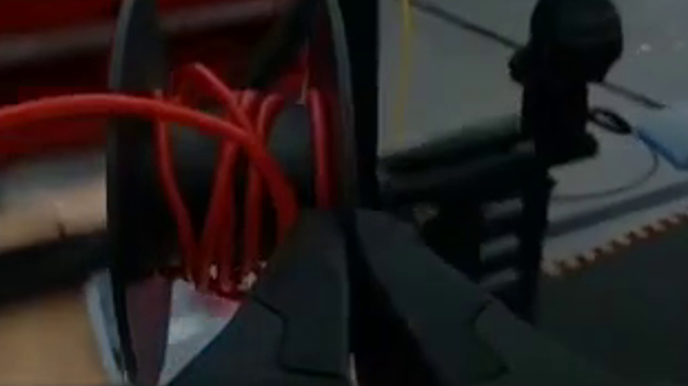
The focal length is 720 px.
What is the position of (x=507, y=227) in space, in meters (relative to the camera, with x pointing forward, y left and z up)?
(0.763, -0.166, -0.034)

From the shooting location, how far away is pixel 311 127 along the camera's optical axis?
0.403 feet

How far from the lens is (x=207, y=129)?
0.400 ft

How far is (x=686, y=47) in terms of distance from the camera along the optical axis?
339.2 cm

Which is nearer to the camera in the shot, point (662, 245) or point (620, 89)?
point (662, 245)

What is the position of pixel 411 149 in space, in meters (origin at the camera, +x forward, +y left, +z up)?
(0.761, -0.070, 0.047)

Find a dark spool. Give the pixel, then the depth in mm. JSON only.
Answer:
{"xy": [136, 194], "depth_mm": 120}

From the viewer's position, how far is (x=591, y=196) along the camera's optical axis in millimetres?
2237

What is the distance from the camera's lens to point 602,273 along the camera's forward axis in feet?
5.992

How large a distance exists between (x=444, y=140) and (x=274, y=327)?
0.724 metres

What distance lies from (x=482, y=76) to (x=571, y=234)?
130.1cm

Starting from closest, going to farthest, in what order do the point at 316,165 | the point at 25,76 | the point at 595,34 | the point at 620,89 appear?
the point at 316,165
the point at 595,34
the point at 25,76
the point at 620,89

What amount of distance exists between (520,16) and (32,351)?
3.727m

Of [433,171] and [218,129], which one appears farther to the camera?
[433,171]

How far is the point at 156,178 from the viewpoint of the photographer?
123 millimetres

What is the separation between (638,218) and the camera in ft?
6.950

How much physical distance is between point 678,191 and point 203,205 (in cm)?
235.8

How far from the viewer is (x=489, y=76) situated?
3185 millimetres
